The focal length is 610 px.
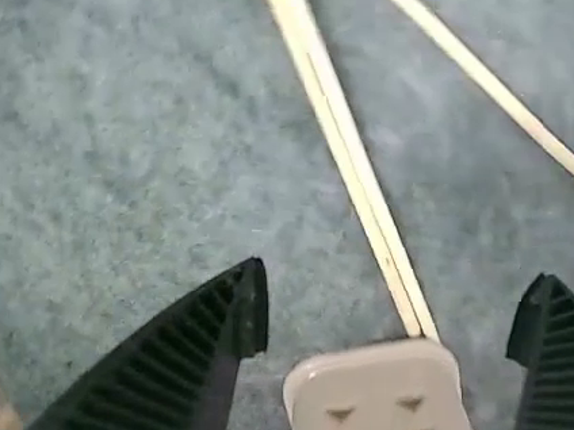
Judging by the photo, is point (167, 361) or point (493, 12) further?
point (493, 12)

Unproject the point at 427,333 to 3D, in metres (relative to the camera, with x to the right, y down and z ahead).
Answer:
(0.058, 0.049, 0.257)

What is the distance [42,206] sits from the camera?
23.0 cm

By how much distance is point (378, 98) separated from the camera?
22.0 cm

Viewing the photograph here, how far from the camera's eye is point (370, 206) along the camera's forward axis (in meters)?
0.234

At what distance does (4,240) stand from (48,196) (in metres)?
0.025

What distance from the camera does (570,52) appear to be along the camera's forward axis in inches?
8.53

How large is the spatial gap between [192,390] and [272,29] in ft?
0.470

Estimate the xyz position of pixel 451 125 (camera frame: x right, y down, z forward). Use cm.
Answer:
(6.1, -3.3, 22.5)

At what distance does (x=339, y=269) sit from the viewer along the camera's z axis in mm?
245

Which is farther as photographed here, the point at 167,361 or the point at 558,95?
the point at 558,95

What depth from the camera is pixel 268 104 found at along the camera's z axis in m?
0.219

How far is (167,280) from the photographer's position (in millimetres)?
246

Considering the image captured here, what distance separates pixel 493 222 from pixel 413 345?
0.194 ft

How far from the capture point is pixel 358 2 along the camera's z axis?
20.7 centimetres

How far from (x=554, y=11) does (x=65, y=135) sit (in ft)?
0.583

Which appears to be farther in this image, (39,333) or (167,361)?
(39,333)

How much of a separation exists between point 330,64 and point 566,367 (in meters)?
0.141

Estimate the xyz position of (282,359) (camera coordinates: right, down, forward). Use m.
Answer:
(-0.002, 0.060, 0.260)

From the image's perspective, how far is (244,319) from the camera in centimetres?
12.1

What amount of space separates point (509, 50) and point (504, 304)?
10.4 centimetres
